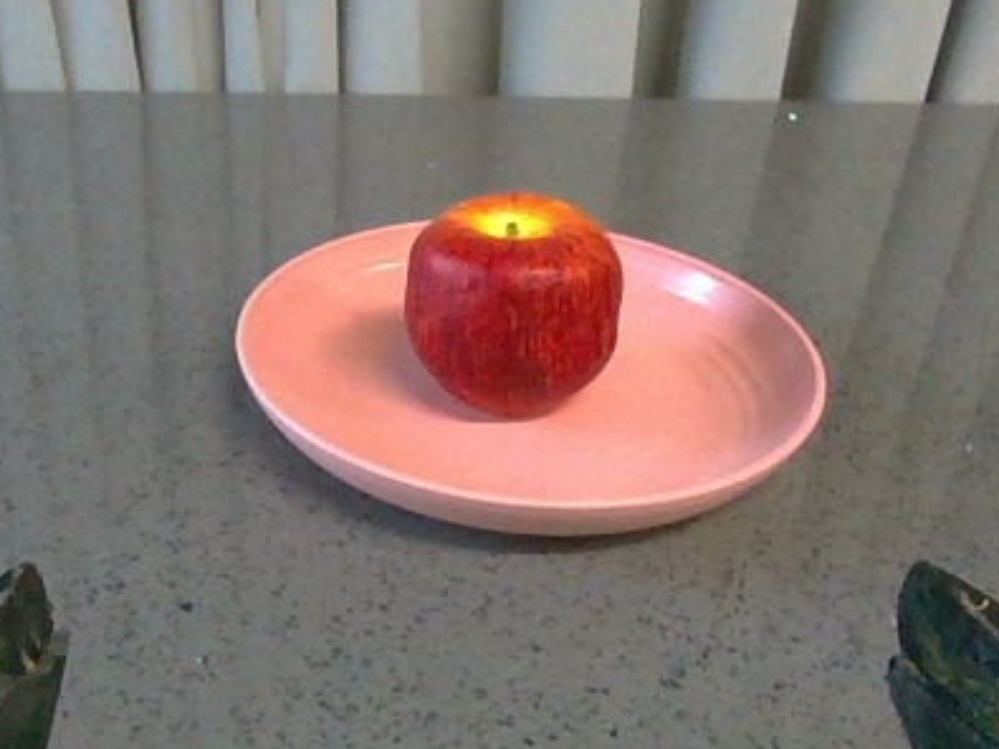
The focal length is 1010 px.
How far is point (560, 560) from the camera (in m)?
0.284
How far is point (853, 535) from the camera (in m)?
0.297
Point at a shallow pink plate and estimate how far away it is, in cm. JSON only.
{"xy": [709, 408], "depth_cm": 34.5}
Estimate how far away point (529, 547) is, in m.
0.288
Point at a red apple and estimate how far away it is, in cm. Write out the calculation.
Position in the image: (512, 304)
Edge pixels: (513, 196), (513, 418)
Span in the image = 418 - 196 = 222 px
Physical span: about 7.3 cm
Depth = focal length * physical span / span in the image = 1010 * 7.3 / 222 = 33.2 cm
